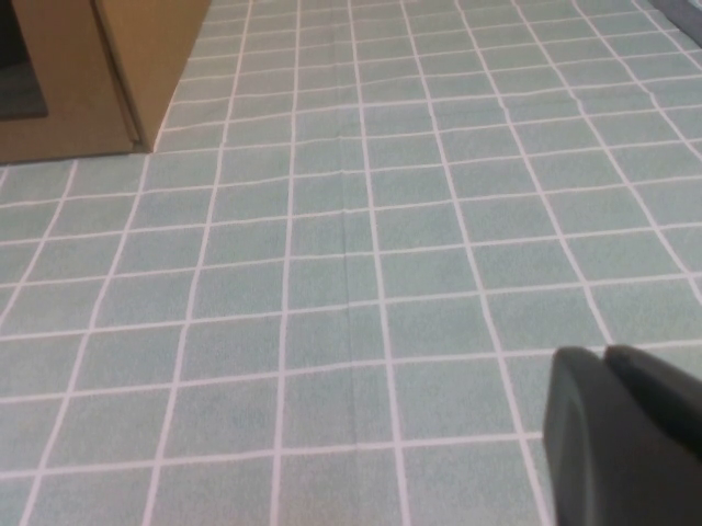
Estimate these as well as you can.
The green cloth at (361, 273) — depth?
Around 13.2 inches.
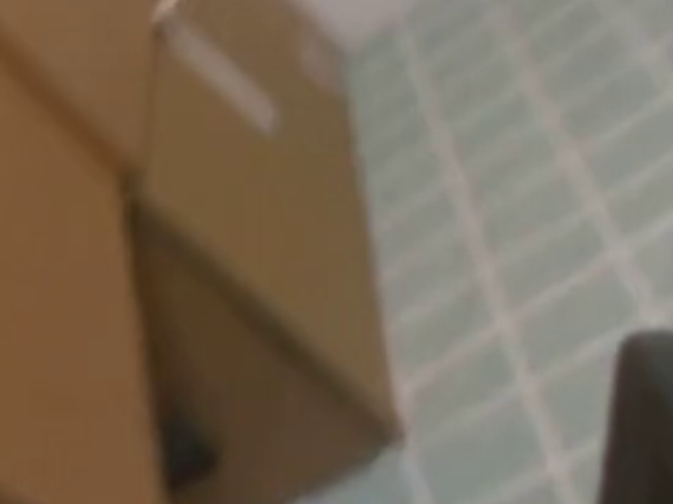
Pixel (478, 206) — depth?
Around 24.0 inches.
